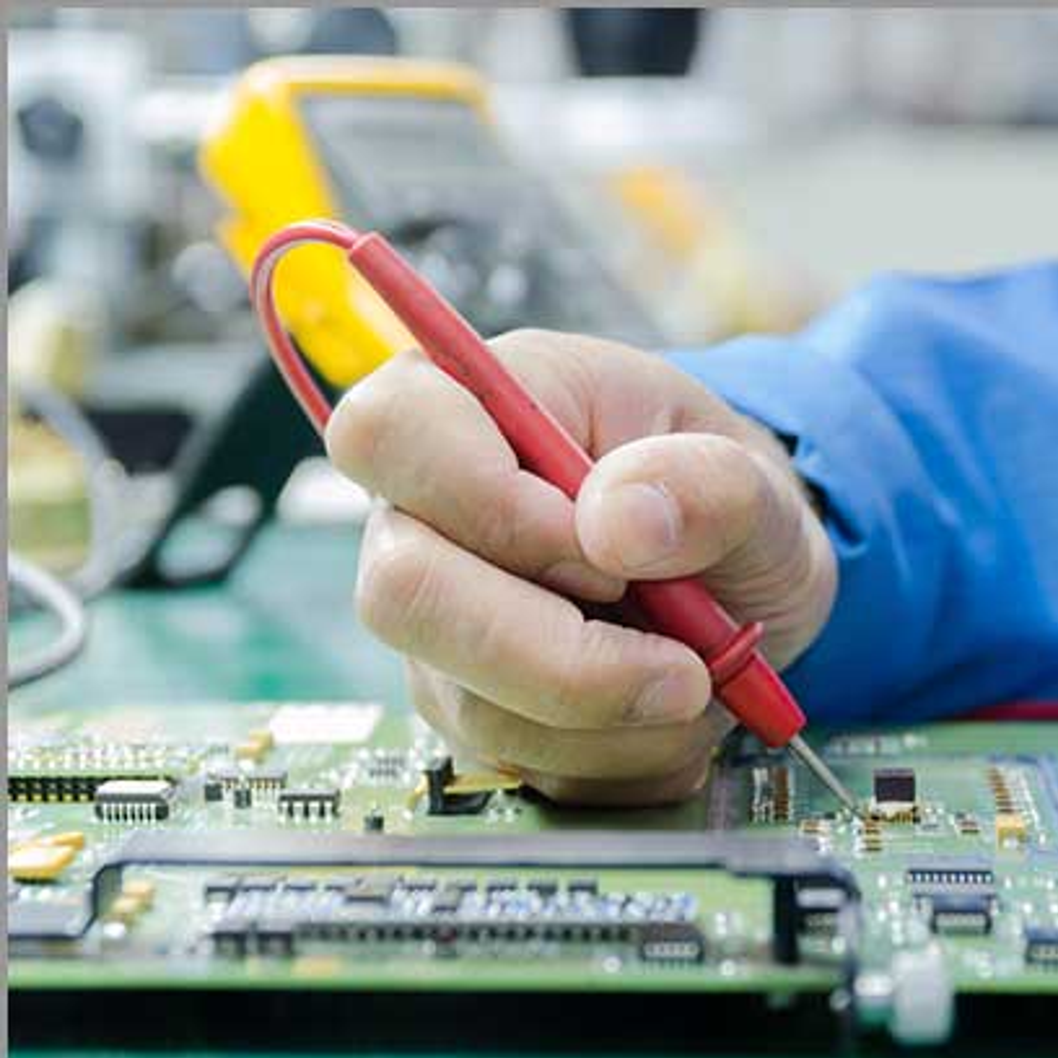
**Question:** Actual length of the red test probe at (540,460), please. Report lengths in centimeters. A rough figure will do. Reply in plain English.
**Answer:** It's 14cm long.

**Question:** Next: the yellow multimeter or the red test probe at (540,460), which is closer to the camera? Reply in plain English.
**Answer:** That's the red test probe.

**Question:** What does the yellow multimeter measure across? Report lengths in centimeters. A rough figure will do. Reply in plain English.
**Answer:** 9cm wide.

